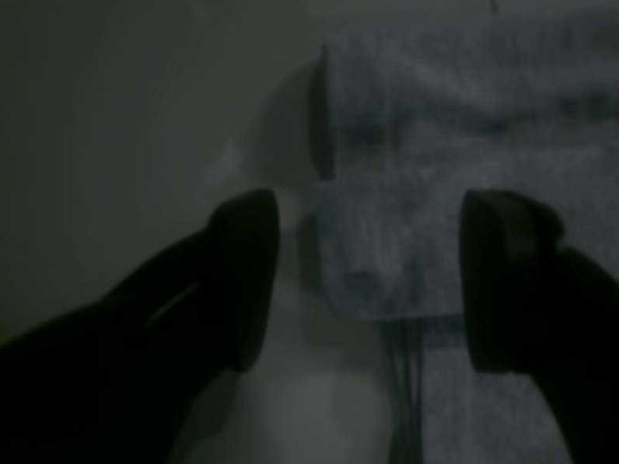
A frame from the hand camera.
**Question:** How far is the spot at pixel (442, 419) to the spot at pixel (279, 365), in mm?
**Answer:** I get 68 mm.

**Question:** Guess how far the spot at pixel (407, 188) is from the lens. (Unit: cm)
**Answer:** Somewhere near 14.5 cm.

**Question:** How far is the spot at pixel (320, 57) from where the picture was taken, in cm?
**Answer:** I'd estimate 16.0 cm.

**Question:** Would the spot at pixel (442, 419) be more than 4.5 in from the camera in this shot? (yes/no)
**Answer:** yes

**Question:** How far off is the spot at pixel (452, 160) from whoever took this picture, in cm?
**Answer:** It's about 15.3 cm away.

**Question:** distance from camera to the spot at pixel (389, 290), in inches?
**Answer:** The camera is 5.7 in from the spot at pixel (389, 290).

